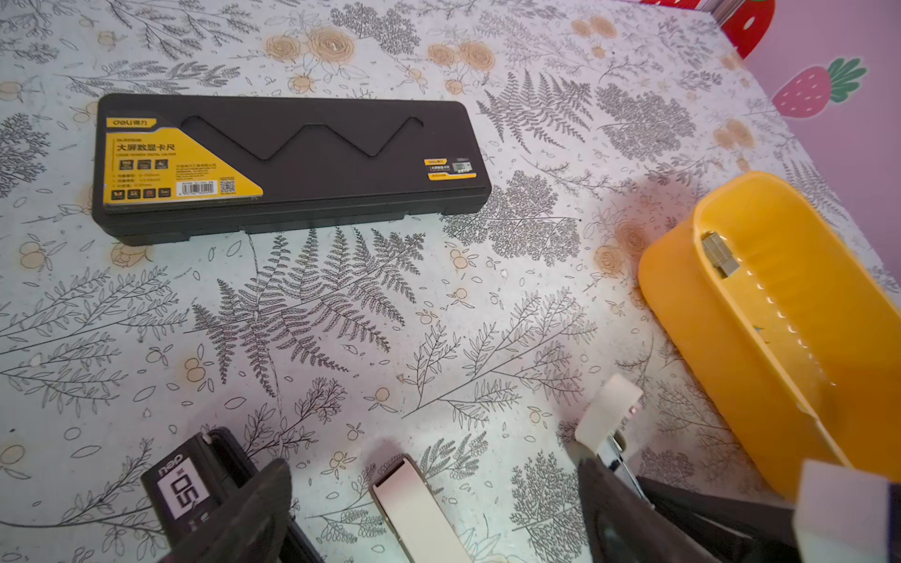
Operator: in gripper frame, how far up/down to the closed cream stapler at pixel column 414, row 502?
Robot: Down 73 millimeters
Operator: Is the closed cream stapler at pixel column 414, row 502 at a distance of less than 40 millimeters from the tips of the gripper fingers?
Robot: No
